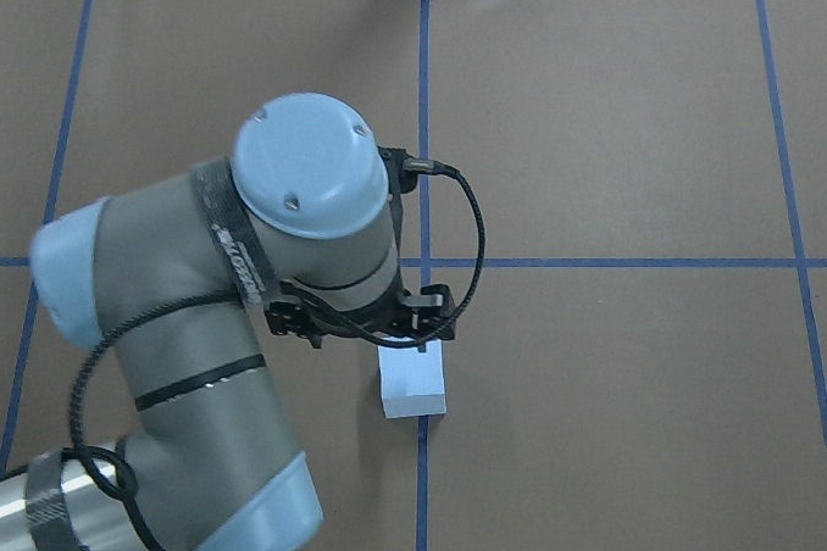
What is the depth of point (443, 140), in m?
0.95
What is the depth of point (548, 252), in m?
0.90
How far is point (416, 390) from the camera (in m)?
0.78
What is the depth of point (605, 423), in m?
0.84
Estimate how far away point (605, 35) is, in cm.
101.3
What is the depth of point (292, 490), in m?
0.47
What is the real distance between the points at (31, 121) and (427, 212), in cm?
45.9
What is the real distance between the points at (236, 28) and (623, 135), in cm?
47.1
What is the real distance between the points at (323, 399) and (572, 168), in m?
0.37
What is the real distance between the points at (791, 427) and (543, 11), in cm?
56.4
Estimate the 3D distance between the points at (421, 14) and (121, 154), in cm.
38.6
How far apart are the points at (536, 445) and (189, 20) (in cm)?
65.3
